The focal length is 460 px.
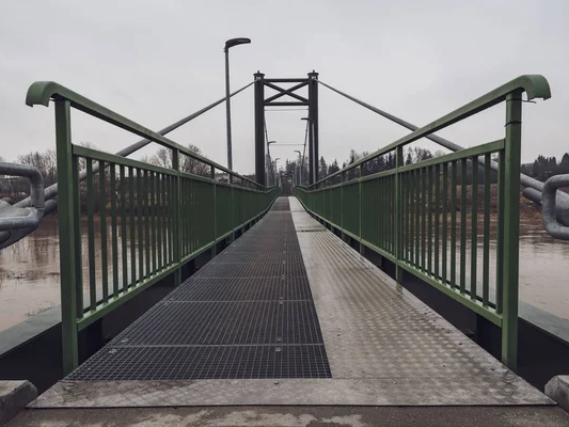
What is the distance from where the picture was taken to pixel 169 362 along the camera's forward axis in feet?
7.72

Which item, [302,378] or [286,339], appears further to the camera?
[286,339]

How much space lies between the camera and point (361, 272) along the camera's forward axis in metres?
4.83

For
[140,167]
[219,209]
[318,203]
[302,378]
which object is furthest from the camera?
[318,203]

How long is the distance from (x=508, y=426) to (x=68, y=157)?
217cm

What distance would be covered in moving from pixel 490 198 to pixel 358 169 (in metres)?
4.11

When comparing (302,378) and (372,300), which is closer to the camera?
(302,378)

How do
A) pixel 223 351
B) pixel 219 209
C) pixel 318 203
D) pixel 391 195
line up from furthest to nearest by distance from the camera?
pixel 318 203 > pixel 219 209 > pixel 391 195 > pixel 223 351

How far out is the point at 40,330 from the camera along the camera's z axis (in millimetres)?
2643

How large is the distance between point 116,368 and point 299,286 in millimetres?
2168

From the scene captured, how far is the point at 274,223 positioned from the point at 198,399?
1158 centimetres

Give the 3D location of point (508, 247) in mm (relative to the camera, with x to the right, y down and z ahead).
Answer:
(1053, 158, 2156)

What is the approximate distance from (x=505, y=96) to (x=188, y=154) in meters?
3.17

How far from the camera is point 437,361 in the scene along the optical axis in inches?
91.1

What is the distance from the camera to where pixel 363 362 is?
2307 millimetres

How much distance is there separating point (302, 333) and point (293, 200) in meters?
38.5

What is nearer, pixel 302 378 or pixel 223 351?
pixel 302 378

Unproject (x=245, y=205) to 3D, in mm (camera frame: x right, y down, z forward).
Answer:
(-898, -182, 10429)

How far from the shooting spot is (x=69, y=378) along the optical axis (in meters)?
2.14

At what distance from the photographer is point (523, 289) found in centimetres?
679

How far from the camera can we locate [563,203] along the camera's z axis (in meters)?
2.34

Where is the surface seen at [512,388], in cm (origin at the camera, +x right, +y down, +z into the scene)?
(98, 75, 198)

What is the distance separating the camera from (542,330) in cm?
264
